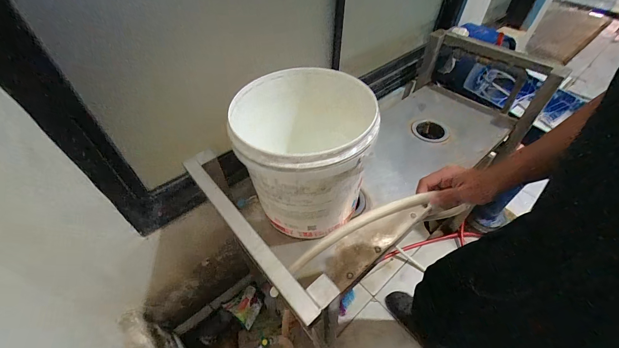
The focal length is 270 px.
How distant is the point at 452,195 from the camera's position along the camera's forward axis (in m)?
0.446

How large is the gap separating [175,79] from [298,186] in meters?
0.390

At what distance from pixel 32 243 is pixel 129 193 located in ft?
0.626

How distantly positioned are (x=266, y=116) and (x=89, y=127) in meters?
0.355

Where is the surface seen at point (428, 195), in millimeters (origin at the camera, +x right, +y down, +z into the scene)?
(198, 36, 457)

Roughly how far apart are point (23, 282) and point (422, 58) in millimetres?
1459

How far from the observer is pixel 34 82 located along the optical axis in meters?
0.444

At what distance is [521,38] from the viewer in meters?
1.966

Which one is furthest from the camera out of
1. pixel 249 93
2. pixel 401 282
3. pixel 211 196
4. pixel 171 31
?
pixel 401 282

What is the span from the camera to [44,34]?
0.525m

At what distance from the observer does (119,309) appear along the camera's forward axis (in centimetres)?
79.9

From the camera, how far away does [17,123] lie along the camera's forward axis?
0.424m

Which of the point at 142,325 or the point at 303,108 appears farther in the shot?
the point at 142,325

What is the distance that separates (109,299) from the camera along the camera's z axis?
29.86 inches

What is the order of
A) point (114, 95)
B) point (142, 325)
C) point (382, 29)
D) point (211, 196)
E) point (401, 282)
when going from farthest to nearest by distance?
point (401, 282) → point (382, 29) → point (142, 325) → point (114, 95) → point (211, 196)

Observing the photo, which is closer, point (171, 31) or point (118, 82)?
point (171, 31)

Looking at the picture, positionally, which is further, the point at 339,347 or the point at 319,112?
the point at 339,347

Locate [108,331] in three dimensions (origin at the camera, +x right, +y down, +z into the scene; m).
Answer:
(-0.564, 0.442, 0.769)

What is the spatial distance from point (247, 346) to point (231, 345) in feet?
0.207

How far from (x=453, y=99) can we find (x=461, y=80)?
0.493 feet

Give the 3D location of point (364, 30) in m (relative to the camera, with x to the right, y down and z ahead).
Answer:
(0.193, -0.500, 0.953)

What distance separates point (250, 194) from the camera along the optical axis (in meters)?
0.810

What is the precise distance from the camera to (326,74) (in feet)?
2.084
